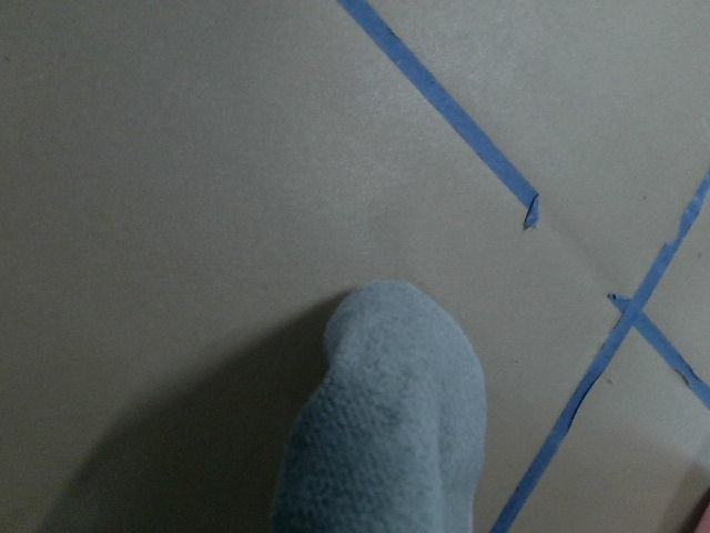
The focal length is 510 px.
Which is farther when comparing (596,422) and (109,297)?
(596,422)

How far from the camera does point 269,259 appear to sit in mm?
200

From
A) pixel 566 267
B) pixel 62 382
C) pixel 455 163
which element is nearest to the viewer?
pixel 62 382

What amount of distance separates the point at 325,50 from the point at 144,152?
0.081 m

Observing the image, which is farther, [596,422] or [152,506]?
[596,422]

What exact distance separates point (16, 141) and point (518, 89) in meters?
0.207

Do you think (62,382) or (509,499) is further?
(509,499)

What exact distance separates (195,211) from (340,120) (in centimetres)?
6.9

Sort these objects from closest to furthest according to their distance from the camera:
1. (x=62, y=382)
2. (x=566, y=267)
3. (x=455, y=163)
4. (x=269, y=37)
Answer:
1. (x=62, y=382)
2. (x=269, y=37)
3. (x=455, y=163)
4. (x=566, y=267)

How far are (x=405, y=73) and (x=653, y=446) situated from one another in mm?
243

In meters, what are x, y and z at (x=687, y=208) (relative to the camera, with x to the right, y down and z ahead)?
(0.186, -0.032, 0.288)

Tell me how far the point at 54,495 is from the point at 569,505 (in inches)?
9.24

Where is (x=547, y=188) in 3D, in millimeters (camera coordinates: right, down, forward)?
(93, -37, 250)

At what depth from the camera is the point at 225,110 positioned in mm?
192

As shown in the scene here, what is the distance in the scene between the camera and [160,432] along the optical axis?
187mm

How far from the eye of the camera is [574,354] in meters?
0.260

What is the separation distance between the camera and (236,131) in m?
0.194

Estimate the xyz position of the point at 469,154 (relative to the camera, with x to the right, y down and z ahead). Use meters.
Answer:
(0.051, -0.050, 0.233)

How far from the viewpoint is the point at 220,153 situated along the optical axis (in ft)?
0.630

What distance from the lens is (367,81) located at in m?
0.213

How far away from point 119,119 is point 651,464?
1.030 feet

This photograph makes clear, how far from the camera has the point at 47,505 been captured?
174 mm

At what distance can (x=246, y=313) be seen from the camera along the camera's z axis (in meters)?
0.198
